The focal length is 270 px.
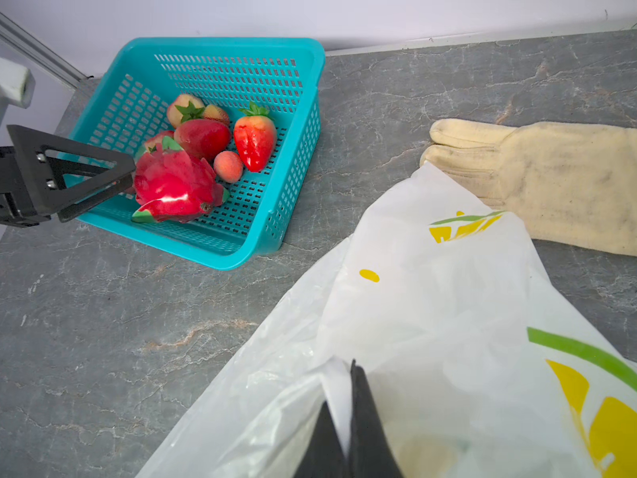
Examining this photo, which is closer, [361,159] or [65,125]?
[361,159]

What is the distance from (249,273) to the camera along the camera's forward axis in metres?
0.376

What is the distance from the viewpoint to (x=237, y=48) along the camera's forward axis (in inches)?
13.84

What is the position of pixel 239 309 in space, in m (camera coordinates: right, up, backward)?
(-0.101, -0.086, -0.367)

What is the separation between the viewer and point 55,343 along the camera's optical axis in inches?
18.27

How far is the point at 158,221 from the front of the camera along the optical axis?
369 mm

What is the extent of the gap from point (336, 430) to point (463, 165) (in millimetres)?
317

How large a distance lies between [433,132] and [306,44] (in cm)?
18.2

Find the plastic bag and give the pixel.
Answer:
[436,310]

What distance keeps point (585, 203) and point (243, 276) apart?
1.337ft

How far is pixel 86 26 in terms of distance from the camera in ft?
1.801

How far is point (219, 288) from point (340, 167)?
230 millimetres

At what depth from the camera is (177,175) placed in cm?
35.1

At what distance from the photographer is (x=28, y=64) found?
626mm

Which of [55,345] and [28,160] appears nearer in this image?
[28,160]

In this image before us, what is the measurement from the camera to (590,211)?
0.248 m

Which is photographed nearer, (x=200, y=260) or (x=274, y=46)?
(x=200, y=260)

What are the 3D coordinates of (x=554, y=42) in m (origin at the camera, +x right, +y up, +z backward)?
(0.309, 0.242, -0.311)
